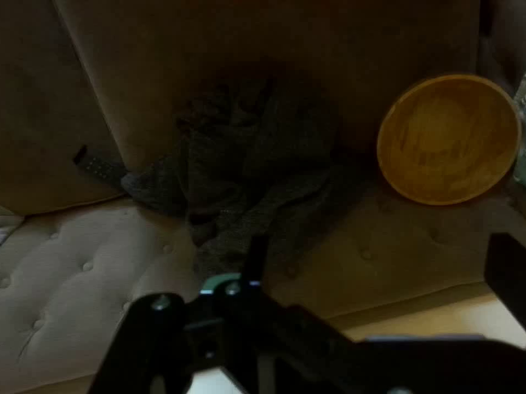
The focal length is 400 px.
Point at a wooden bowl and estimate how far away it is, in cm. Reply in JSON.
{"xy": [448, 141], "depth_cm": 85.4}
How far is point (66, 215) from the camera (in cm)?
104.5
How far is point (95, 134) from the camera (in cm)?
91.7
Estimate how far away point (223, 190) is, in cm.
85.9
